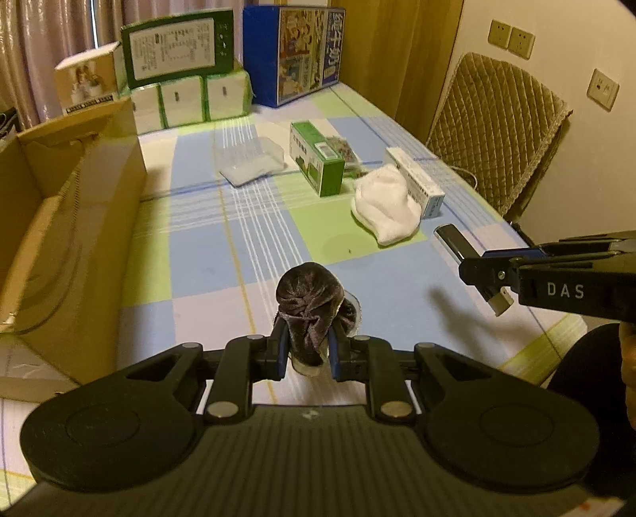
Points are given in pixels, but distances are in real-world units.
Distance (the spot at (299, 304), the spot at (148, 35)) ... 524 millimeters.
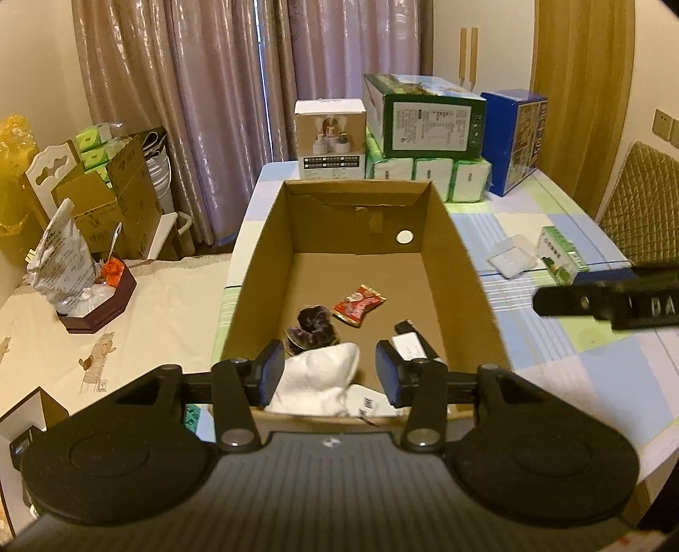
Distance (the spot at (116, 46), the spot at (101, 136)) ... 666 millimeters.
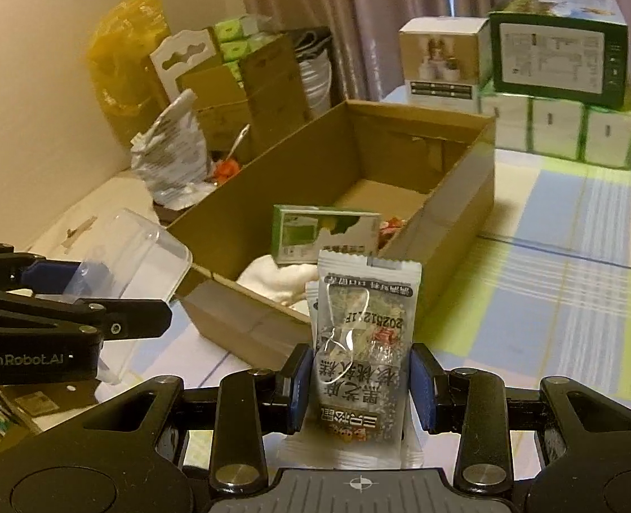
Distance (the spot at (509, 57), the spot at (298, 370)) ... 587 millimeters.
